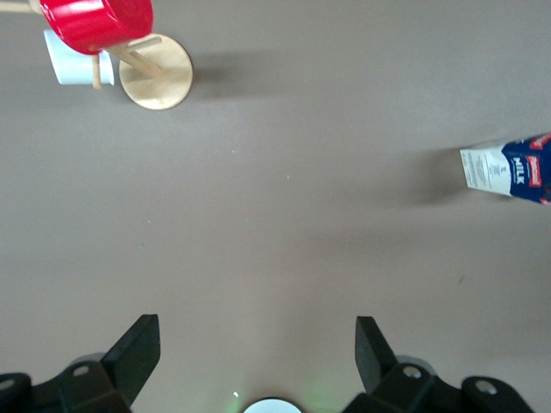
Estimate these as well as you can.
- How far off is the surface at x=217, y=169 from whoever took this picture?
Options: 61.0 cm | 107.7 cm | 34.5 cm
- 61.0 cm
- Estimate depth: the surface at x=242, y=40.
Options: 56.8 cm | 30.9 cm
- 56.8 cm
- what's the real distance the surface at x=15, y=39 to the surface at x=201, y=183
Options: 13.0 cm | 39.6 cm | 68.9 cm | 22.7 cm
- 39.6 cm
